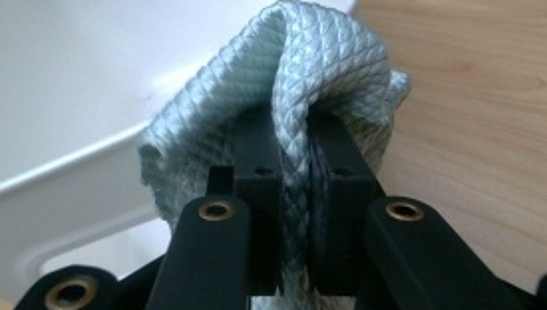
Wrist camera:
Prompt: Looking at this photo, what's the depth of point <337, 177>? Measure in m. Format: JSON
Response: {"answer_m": 0.076}

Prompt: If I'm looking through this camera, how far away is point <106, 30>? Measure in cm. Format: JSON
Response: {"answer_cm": 33.6}

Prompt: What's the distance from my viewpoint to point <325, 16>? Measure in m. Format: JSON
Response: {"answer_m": 0.096}

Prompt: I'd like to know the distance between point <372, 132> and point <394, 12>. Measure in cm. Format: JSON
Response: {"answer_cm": 26.1}

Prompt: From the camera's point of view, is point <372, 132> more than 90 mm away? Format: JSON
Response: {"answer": true}

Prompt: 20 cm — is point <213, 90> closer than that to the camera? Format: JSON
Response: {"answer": true}

